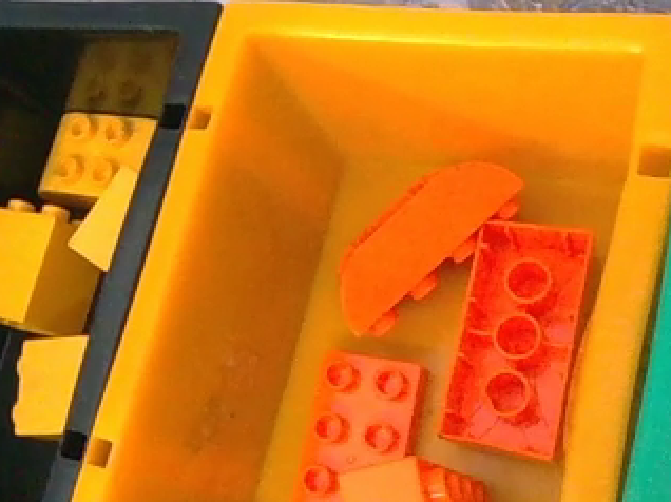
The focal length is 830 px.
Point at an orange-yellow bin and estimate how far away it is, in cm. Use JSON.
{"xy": [328, 104], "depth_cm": 23.9}
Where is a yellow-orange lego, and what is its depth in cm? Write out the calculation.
Location: (28, 283)
Opposite edges: (17, 325), (52, 208)
Size in pixels = √((52 − 17)² + (325 − 208)²) = 122 px
Physical size ≈ 4.2 cm
Distance = focal length × physical size / size in pixels = 830 × 4.2 / 122 = 28.6 cm
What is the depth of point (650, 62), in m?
0.175
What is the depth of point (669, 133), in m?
0.170
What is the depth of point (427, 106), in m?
0.224
